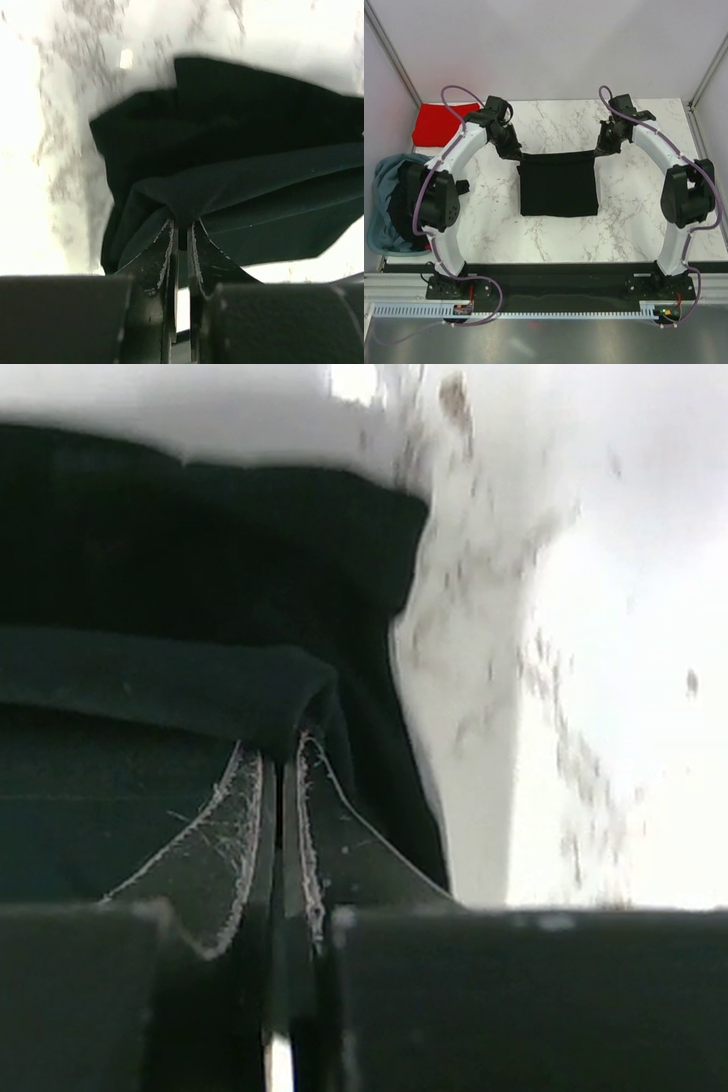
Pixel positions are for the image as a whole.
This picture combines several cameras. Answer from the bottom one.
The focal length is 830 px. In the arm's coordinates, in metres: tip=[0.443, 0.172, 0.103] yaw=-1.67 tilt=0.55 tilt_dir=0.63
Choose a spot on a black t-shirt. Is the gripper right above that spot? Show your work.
Black t-shirt: pixel (45, 685)
Spot straight below the gripper: (416, 573)
Offset right in the image ≈ -0.064 m
Offset up in the image ≈ -0.006 m
Image right, in the arm's axes = (cos(yaw), sin(yaw)) = (cos(-1.67), sin(-1.67)) = (-0.099, -0.995)
Image up, in the arm's axes = (-sin(yaw), cos(yaw)) = (0.995, -0.099)
Move = offset right * image right + offset up * image up = -0.064 * (-0.099, -0.995) + (-0.006) * (0.995, -0.099) = (0.000, 0.064) m
Target = tip + move = (0.443, 0.172) + (0.000, 0.064) = (0.443, 0.236) m
Distance to move = sqrt(0.000^2 + 0.064^2) = 0.064 m
Lined up (within 0.02 m)? 0.064 >= 0.02, so no
